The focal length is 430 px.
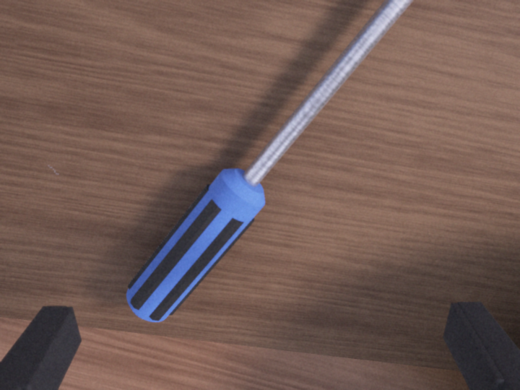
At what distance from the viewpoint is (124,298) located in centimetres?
16.9

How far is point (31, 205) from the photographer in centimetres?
14.9

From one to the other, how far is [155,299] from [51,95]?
7.4 centimetres

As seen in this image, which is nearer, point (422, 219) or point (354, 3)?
point (354, 3)

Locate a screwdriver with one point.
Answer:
(239,192)

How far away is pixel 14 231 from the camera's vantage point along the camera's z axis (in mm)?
153

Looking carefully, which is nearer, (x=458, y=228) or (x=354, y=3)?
(x=354, y=3)

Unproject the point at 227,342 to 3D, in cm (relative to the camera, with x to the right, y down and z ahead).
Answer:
(-1.4, 6.2, 18.1)

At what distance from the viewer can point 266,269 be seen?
0.542 feet

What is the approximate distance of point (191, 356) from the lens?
185 millimetres

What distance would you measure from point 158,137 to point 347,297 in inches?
3.80

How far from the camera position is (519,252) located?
166mm

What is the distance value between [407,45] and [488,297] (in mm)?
110

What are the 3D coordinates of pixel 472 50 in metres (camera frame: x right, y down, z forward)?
(0.065, -0.044, 0.131)

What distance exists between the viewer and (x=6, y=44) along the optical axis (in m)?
0.126

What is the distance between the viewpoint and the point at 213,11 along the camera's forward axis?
4.87 inches

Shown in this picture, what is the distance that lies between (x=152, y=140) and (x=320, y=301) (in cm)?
9.1
